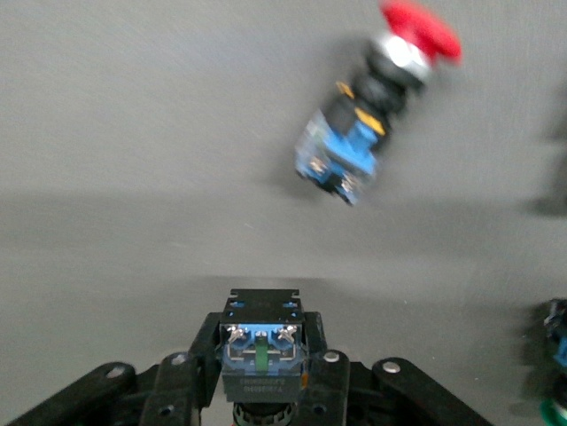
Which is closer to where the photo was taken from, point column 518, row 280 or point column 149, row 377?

Point column 149, row 377 is nearer the lens.

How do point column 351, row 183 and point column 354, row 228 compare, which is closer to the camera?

Closer: point column 351, row 183

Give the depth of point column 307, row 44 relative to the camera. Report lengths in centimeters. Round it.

Looks like 17 centimetres.

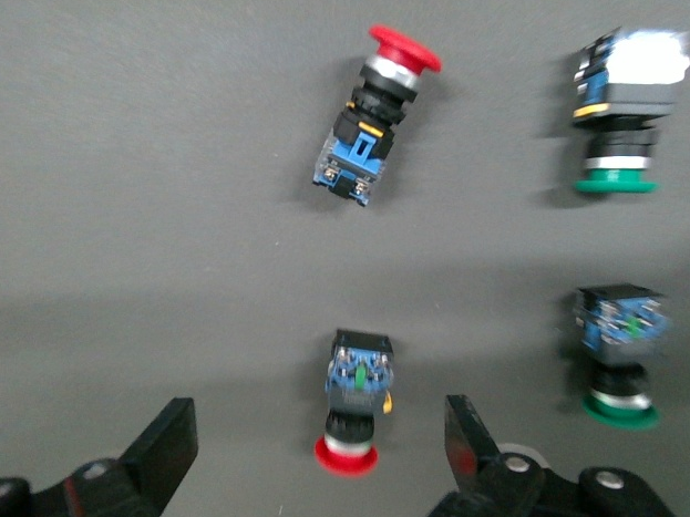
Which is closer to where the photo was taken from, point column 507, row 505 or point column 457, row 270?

Point column 507, row 505 is nearer the lens.

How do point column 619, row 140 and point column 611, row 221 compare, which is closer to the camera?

Closer: point column 619, row 140

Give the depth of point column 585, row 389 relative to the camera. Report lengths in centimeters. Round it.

Looks like 28 centimetres.

